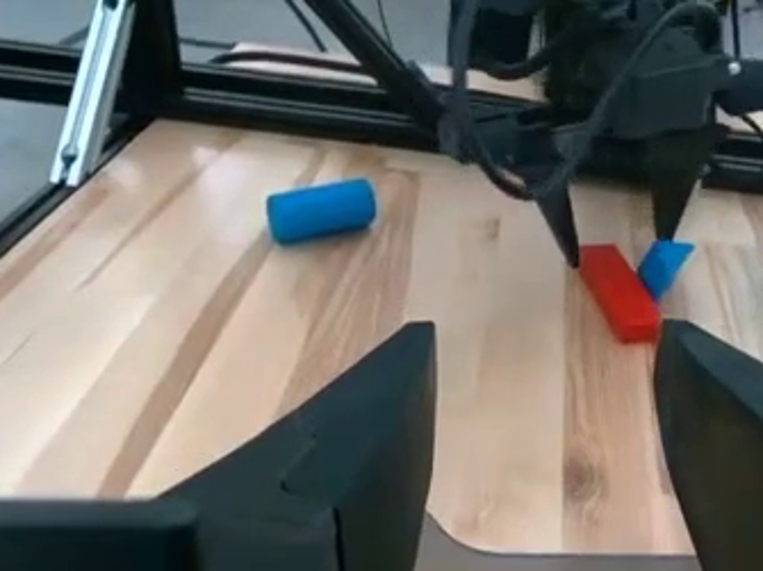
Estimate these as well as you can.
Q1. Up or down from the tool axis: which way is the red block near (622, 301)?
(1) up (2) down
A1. (2)

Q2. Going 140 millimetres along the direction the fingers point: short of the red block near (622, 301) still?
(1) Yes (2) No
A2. (1)

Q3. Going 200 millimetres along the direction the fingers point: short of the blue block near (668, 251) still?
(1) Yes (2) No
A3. (1)

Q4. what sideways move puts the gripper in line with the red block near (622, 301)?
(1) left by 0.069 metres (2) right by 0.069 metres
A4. (2)

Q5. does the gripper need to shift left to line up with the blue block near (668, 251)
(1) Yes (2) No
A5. (2)

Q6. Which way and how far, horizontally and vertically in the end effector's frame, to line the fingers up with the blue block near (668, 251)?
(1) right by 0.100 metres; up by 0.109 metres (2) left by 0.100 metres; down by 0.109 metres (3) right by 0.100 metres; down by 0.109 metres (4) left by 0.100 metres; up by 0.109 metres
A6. (3)

